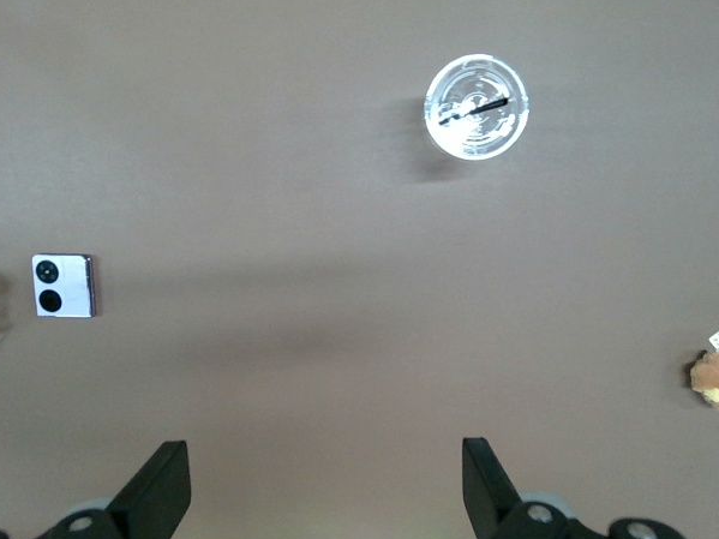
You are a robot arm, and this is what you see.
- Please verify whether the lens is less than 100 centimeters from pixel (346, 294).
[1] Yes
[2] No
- [1] Yes
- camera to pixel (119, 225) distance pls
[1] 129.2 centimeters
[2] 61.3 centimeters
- [2] 61.3 centimeters
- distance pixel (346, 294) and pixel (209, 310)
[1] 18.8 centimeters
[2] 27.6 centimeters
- [1] 18.8 centimeters
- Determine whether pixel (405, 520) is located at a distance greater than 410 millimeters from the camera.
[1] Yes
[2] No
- [1] Yes
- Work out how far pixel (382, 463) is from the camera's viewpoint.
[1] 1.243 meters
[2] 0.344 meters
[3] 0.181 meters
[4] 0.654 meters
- [4] 0.654 meters
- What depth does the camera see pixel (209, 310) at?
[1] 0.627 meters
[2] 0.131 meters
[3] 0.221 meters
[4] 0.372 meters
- [1] 0.627 meters
